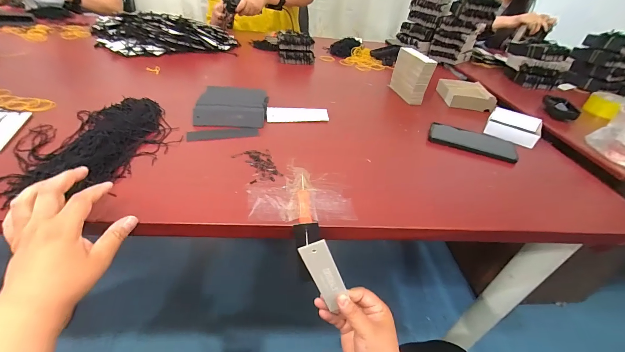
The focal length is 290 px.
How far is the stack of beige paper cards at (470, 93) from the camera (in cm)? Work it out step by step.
Edge pixels: (436, 91), (496, 99)
Actual size ≈ 16.0 cm
Size in the image = √((496 − 436)² + (99 − 91)²) = 61 px
Depth = focal length × actual size ÷ size in the image = 290 × 16.0 ÷ 61 = 76.1 cm
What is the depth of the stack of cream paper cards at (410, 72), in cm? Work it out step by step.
Edge pixels: (420, 52), (402, 98)
Actual size ≈ 12.7 cm
Size in the image = √((420 − 402)² + (98 − 52)²) = 49 px
Depth = focal length × actual size ÷ size in the image = 290 × 12.7 ÷ 49 = 75.2 cm
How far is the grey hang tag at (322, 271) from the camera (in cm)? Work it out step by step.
Edge pixels: (303, 246), (337, 312)
Actual size ≈ 9.1 cm
Size in the image = √((337 − 303)² + (312 − 246)²) = 74 px
Depth = focal length × actual size ÷ size in the image = 290 × 9.1 ÷ 74 = 35.7 cm
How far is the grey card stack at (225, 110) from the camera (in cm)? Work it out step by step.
Edge pixels: (193, 107), (266, 110)
Actual size ≈ 14.8 cm
Size in the image = √((266 − 193)² + (110 − 107)²) = 73 px
Depth = focal length × actual size ÷ size in the image = 290 × 14.8 ÷ 73 = 58.8 cm
